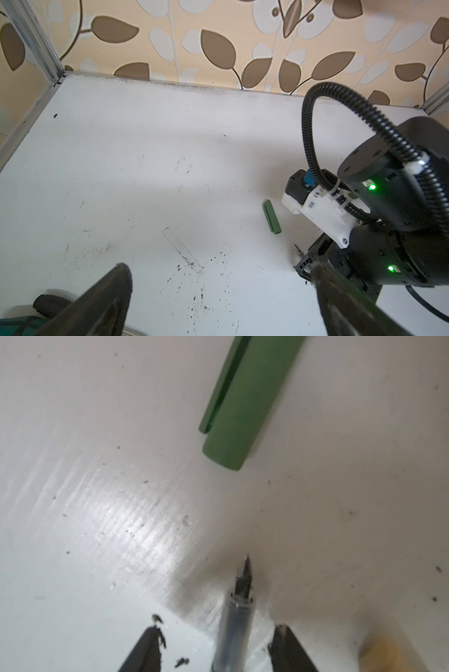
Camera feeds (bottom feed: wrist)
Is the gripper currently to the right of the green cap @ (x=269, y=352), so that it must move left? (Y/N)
N
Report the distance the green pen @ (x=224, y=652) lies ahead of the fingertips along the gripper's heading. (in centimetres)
That'd be 0.5 cm.
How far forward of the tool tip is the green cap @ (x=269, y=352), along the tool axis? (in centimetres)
About 2.0 cm.
